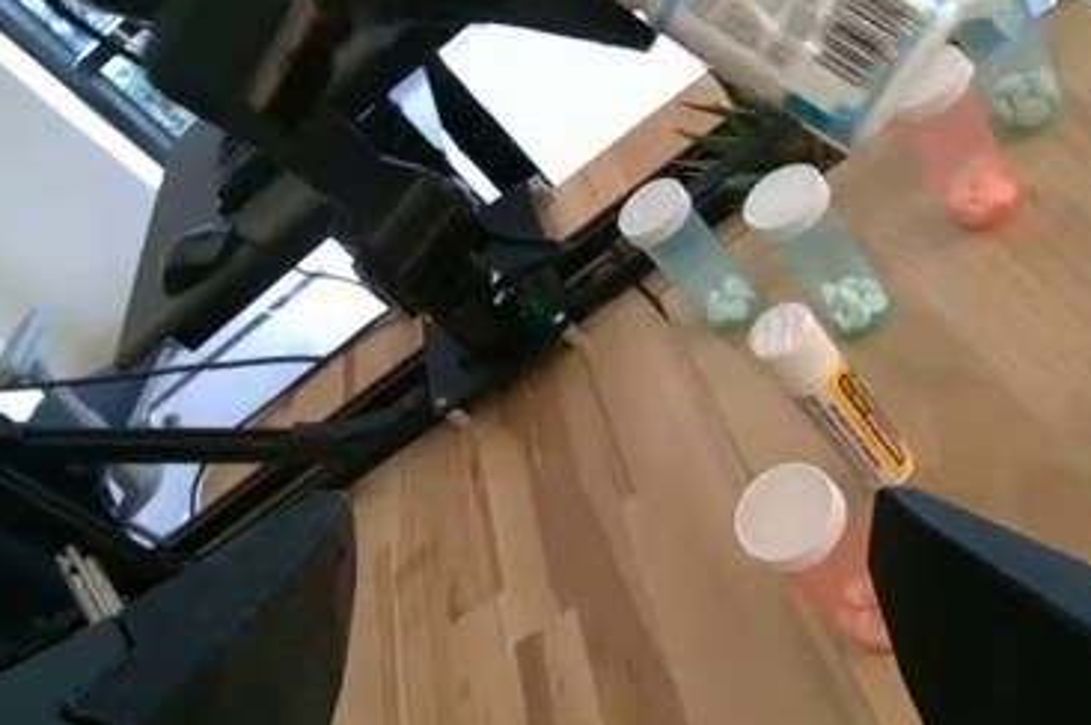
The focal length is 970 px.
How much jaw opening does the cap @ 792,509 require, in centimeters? It measures about 2.5 cm.
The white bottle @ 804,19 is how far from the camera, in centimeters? 22.9 cm from the camera.
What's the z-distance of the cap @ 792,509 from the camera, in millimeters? The camera is 230 mm from the cap @ 792,509.
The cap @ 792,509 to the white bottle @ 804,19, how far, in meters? Somewhere around 0.117 m.
